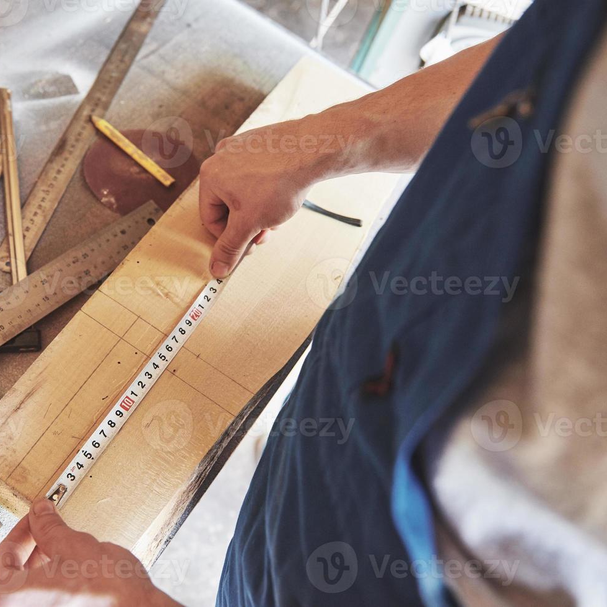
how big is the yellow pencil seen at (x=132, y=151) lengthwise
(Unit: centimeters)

11.0 centimeters.

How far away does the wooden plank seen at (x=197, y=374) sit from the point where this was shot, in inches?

22.0 inches.

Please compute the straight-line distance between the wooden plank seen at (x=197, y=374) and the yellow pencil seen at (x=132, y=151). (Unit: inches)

10.7 inches.

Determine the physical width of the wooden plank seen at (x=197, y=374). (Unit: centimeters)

16.5 centimeters.

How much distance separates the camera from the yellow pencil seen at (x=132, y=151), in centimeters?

70.3 centimeters.

